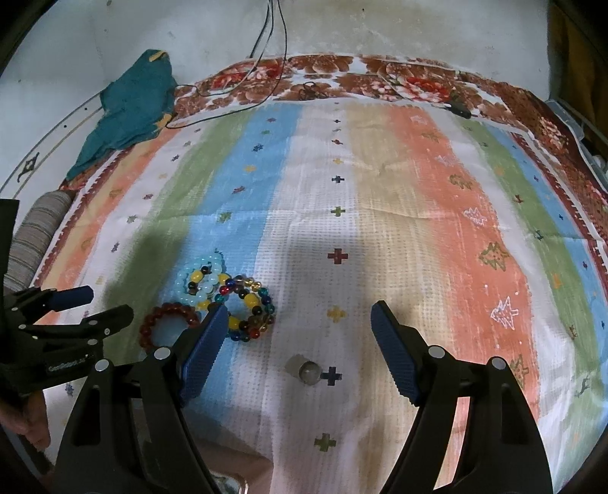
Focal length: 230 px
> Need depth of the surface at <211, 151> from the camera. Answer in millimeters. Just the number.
405
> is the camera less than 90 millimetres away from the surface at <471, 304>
No
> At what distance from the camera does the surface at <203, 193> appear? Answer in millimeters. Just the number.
329
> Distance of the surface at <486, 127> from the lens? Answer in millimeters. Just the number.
414
